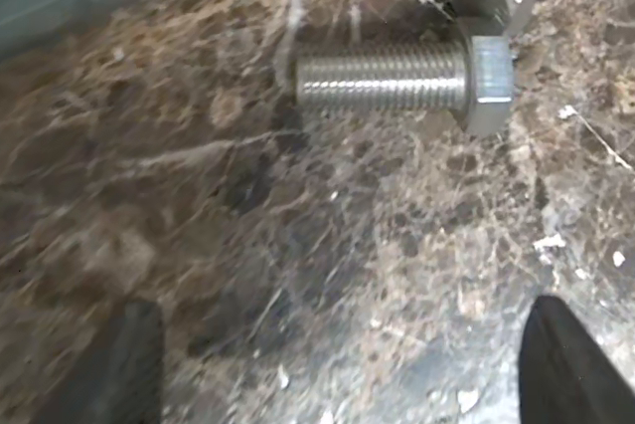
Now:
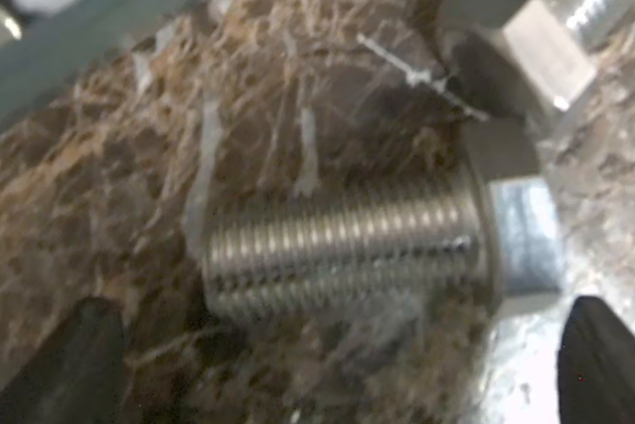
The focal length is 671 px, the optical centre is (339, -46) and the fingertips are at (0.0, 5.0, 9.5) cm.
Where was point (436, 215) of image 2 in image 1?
[440, 63]
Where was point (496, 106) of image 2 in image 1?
[476, 11]
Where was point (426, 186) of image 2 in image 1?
[434, 47]
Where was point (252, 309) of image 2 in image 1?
[324, 103]
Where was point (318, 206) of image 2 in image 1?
[368, 50]
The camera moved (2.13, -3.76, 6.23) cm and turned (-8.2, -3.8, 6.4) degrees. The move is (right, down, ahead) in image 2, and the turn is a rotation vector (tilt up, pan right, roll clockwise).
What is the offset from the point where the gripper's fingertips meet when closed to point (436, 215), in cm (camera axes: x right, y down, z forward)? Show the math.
In image 1: (440, 63)
Lens distortion: small
Without the rotation = (440, 63) rotated by (8.2, 3.8, -6.4) degrees = (491, -47)
Shift in y = -47 - 215 = -262 px
Pixels from centre = -47 - (-46) = -1 px
Depth = (focal length × move down - pixels from centre × move ahead) / shift = (671 × (-3.76) - (-1) × 6.23) / (-262) = (-2522.96 - (-6.23)) / (-262) = -2516.73 / (-262) = 9.6 cm
Right of the camera ≈ 1.4 cm
Down from the camera ≈ 3.5 cm
From the fingertips = (right, down, depth) - fingertips = (1.4, 3.5, 9.6) - (0.0, 5.0, 9.5) = (1.4, -1.5, 0.1) cm
Between the fingers? maybe
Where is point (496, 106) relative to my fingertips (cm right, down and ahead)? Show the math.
In image 1: (476, 11)
Lens distortion: small
Without the rotation = (476, 11) rotated by (8.2, 3.8, -6.4) degrees = (523, -103)
Shift in y = -103 - 106 = -209 px
Pixels from centre = -103 - (-46) = -57 px
Depth = (focal length × move down - pixels from centre × move ahead) / shift = (671 × (-3.76) - (-57) × 6.23) / (-209) = (-2522.96 - (-355.11)) / (-209) = -2167.85 / (-209) = 10.4 cm
Right of the camera = (x - centre x) × depth / focal length = (496 - 339) × 10.4 / 671 = 2.4 cm
Down from the camera = (y - centre y) × depth / focal length = (106 - (-46)) × 10.4 / 671 = 2.4 cm
From the fingertips = (right, down, depth) - fingertips = (2.4, 2.4, 10.4) - (0.0, 5.0, 9.5) = (2.4, -2.6, 0.9) cm
Between the fingers? no
